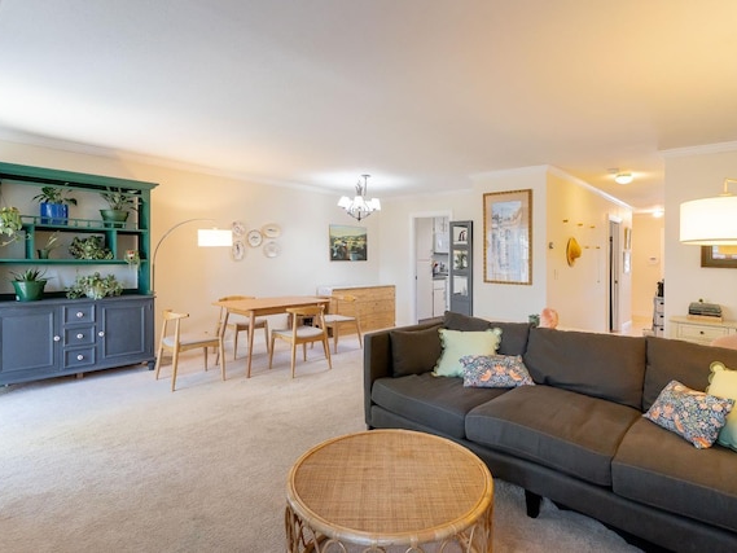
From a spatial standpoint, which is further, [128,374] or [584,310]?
[584,310]

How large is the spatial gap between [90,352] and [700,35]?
17.7ft

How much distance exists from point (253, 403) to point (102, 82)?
2.68m

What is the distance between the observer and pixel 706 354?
2140 mm

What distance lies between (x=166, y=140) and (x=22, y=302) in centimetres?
201

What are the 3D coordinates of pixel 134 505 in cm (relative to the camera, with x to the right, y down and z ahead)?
(-120, 118, 211)

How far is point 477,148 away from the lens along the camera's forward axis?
4.24m

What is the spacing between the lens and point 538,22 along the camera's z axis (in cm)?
197

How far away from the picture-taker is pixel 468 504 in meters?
1.42

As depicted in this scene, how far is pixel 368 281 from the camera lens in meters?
7.80

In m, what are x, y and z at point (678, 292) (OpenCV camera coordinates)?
(3.29, 0.17, 4.24)

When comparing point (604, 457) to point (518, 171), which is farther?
point (518, 171)

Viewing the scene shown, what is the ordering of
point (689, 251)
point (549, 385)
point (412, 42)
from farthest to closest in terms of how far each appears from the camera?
point (689, 251) > point (549, 385) > point (412, 42)

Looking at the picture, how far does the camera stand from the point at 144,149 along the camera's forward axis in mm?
4532

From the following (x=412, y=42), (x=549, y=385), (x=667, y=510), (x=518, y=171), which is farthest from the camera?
(x=518, y=171)

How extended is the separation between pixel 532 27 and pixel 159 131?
3331 millimetres

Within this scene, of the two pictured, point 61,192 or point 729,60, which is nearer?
point 729,60

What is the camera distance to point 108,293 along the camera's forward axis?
14.2 ft

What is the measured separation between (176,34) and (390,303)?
5.82 metres

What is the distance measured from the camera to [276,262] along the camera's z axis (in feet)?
20.6

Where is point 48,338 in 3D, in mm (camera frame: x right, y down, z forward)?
(-3043, 593, 3919)

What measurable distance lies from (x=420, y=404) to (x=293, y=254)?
4468 mm

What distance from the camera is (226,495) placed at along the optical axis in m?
2.20
